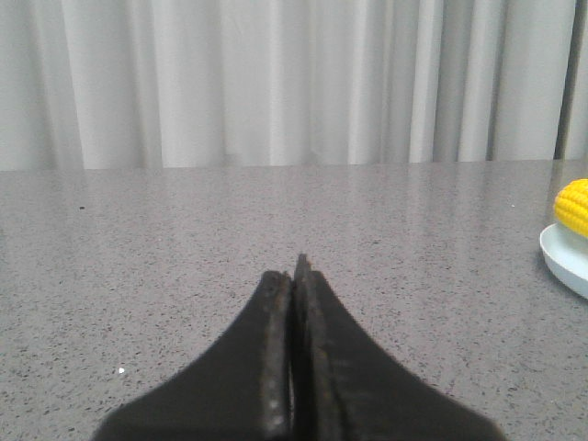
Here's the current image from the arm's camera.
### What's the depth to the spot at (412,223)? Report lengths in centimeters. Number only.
48.0

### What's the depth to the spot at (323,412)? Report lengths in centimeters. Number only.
6.8

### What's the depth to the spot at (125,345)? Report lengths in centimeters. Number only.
28.3

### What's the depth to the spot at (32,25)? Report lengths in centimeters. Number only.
70.2

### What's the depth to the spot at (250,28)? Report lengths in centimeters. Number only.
69.8

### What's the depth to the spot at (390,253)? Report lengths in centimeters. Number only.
40.8

